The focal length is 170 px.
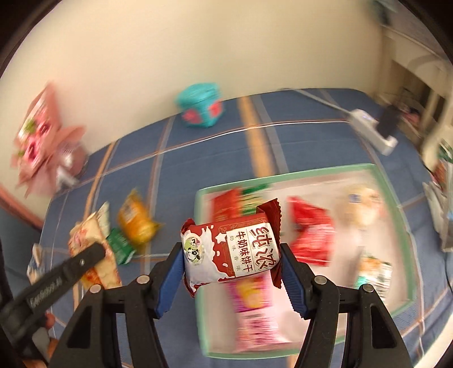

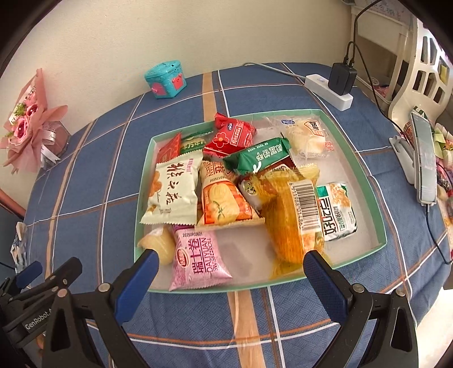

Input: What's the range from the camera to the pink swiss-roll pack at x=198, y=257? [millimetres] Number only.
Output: 155
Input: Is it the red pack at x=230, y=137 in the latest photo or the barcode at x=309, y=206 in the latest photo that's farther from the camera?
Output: red pack
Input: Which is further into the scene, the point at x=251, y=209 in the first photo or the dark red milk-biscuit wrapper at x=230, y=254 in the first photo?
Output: point at x=251, y=209 in the first photo
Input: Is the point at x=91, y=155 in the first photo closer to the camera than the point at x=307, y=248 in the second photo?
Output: Nope.
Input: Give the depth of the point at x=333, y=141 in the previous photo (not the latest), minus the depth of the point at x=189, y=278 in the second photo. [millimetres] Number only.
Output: 127
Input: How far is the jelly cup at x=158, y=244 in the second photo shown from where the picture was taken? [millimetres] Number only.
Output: 168
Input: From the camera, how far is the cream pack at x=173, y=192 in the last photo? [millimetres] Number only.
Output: 176
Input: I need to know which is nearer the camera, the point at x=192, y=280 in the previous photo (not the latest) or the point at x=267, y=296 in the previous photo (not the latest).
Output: point at x=192, y=280 in the previous photo (not the latest)
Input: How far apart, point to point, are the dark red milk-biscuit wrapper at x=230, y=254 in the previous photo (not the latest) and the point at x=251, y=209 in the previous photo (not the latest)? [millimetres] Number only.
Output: 122
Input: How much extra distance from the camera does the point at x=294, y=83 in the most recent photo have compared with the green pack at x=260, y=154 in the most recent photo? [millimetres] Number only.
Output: 159
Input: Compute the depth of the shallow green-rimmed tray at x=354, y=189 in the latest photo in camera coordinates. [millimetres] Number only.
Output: 193
